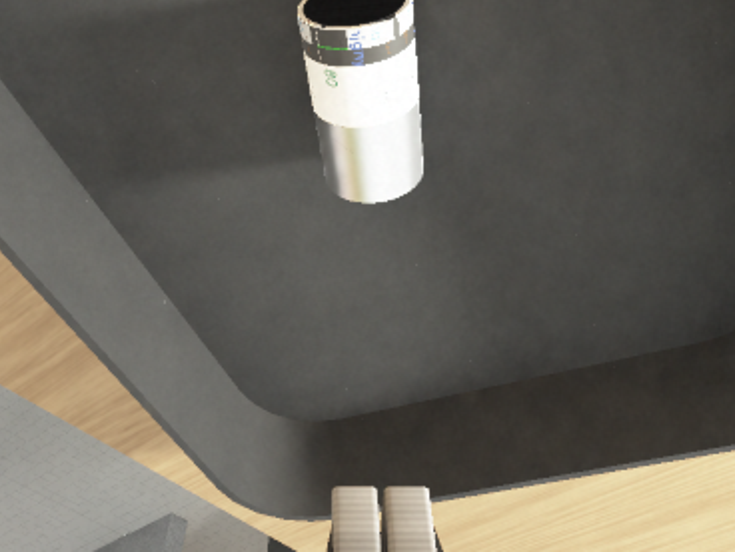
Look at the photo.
Input: With a tolerance of 2 inches, is the gripper pointed at the battery at <364, 87>? (yes/no)
Output: yes
Input: How far is the bin at <562, 119> from where the fingertips are?
Output: Around 6.5 inches to the bin at <562, 119>.
Input: how much further forward from the gripper tips to the battery at <364, 87>
Output: Roughly 4.6 inches.
Input: Should the hand be moved left or right to match up with the point at <522, 465>?
Output: Hmm, right.
Input: What is the depth gap between the gripper fingertips and the point at <522, 465>, along the approach direction only?
Output: Approx. 4.6 inches.
